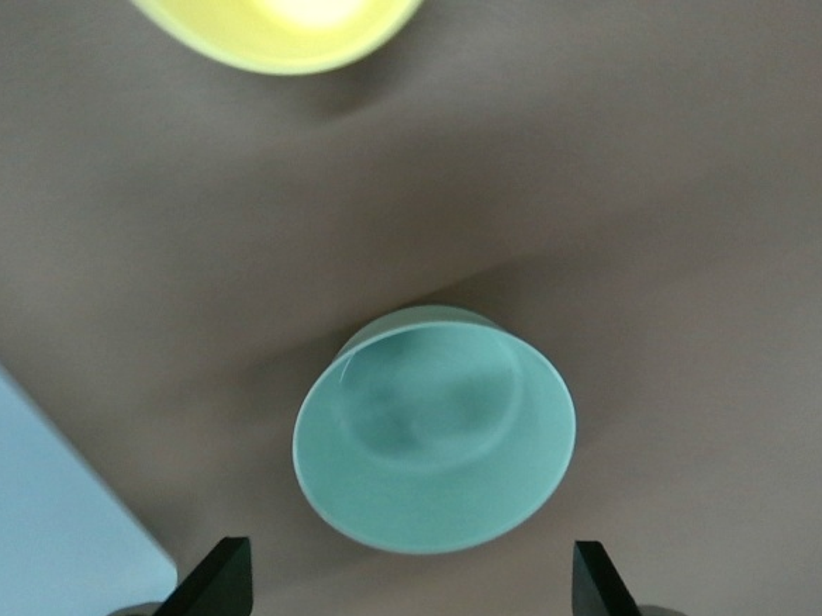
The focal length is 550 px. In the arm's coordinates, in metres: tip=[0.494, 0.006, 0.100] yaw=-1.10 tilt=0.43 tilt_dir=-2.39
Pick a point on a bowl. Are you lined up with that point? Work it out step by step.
Bowl: at (434, 429)
Spot straight below the gripper: (396, 364)
Error right in the image ≈ 0.017 m
Error up in the image ≈ -0.041 m
Image right, in the arm's axes = (cos(yaw), sin(yaw)) = (cos(-1.10), sin(-1.10)) = (0.454, -0.891)
Image up, in the arm's axes = (-sin(yaw), cos(yaw)) = (0.891, 0.454)
Move = error right × image right + error up × image up = 0.017 × (0.454, -0.891) + (-0.041) × (0.891, 0.454) = (-0.029, -0.034) m
New position = tip + move = (0.494, 0.006) + (-0.029, -0.034) = (0.465, -0.028) m
Length of the move = √((-0.029)² + (-0.034)²) = 0.045 m
Lined up (within 0.02 m)? 0.045 ≥ 0.02, so no
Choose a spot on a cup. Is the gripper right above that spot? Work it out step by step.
Cup: at (277, 28)
Spot straight below the gripper: (396, 364)
Error right in the image ≈ -0.031 m
Error up in the image ≈ 0.140 m
Image right, in the arm's axes = (cos(yaw), sin(yaw)) = (cos(-1.10), sin(-1.10)) = (0.454, -0.891)
Image up, in the arm's axes = (-sin(yaw), cos(yaw)) = (0.891, 0.454)
Move = error right × image right + error up × image up = -0.031 × (0.454, -0.891) + 0.140 × (0.891, 0.454) = (0.111, 0.091) m
New position = tip + move = (0.494, 0.006) + (0.111, 0.091) = (0.605, 0.097) m
Length of the move = √(0.111² + 0.091²) = 0.144 m
Lined up (within 0.02 m)? 0.144 ≥ 0.02, so no
